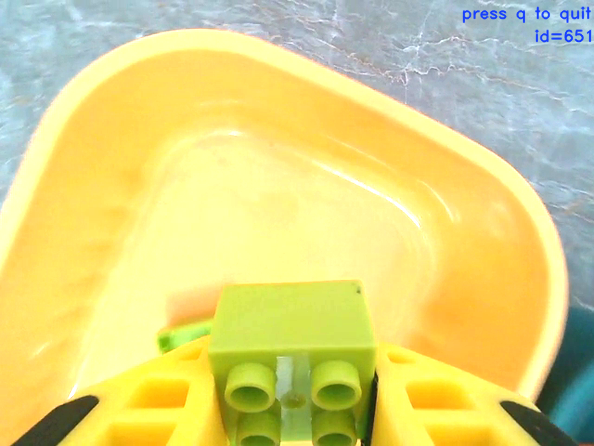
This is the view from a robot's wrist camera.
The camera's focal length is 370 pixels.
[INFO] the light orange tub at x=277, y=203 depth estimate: 17 cm
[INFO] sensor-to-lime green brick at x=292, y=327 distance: 7 cm
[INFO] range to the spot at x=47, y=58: 16 cm
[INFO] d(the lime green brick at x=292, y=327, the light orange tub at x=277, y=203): 10 cm
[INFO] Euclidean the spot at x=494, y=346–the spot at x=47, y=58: 21 cm
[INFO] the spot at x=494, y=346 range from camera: 13 cm
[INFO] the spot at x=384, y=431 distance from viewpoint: 6 cm
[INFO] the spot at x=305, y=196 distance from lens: 17 cm
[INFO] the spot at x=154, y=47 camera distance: 10 cm
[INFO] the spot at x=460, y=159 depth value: 11 cm
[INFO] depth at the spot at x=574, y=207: 18 cm
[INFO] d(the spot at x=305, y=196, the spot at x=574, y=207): 13 cm
